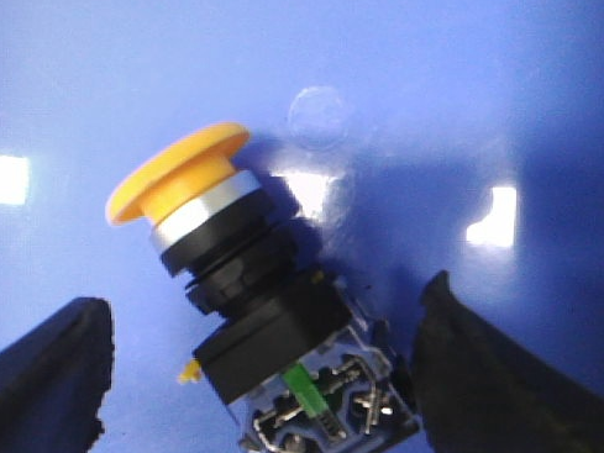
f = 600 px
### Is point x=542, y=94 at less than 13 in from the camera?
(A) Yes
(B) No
A

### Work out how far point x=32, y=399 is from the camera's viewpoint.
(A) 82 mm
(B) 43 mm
A

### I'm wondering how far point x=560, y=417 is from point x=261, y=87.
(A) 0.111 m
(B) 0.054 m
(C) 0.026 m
A

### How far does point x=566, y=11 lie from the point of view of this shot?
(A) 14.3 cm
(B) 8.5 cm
A

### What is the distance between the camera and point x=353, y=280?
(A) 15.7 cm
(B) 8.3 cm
A

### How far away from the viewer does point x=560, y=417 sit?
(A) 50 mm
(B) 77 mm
B

